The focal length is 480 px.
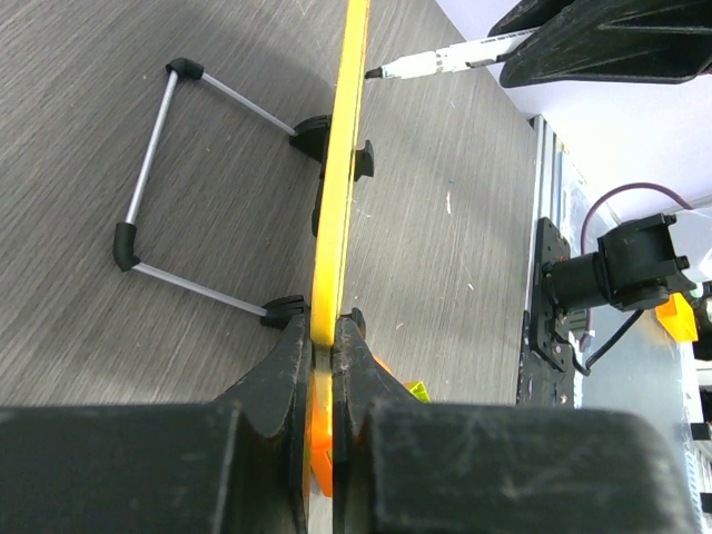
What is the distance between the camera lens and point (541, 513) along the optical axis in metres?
0.031

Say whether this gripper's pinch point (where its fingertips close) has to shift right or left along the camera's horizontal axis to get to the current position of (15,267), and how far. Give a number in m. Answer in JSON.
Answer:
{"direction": "left", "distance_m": 0.151}

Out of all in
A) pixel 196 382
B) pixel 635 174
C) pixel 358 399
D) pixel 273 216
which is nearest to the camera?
pixel 358 399

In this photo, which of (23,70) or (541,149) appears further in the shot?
(541,149)

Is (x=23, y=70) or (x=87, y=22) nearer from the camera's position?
(x=23, y=70)

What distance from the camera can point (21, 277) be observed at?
21.8cm

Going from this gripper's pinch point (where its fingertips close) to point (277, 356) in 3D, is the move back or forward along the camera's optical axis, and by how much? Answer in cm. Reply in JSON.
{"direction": "back", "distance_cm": 4.3}

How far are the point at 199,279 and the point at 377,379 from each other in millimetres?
215

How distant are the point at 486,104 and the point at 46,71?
0.528 m

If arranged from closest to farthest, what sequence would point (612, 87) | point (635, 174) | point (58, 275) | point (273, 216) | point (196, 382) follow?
point (58, 275), point (196, 382), point (273, 216), point (612, 87), point (635, 174)

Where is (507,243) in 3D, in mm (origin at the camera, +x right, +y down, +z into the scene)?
(177, -28, 575)

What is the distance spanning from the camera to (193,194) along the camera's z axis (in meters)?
0.296

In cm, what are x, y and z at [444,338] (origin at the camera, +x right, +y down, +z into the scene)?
(7.9, 6.4, 43.6)

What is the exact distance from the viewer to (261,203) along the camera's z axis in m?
0.334

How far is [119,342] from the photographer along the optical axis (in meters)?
0.242

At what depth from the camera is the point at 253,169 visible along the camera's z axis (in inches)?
13.24

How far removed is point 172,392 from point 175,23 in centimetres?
24.7

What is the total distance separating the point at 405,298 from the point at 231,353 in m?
0.175

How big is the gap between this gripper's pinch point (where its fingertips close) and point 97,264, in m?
0.159

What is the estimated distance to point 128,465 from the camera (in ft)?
0.102

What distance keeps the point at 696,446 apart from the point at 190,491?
3.350ft

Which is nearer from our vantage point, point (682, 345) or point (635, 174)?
point (635, 174)

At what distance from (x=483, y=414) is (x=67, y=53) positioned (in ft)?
1.041

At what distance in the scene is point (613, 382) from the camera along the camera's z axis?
2.200 feet

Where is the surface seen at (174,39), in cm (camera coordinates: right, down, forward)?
(-12.4, -15.5, 32.0)

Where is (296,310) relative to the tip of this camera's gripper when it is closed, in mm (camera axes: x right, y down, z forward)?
(-26, 9, 153)

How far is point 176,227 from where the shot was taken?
0.928ft
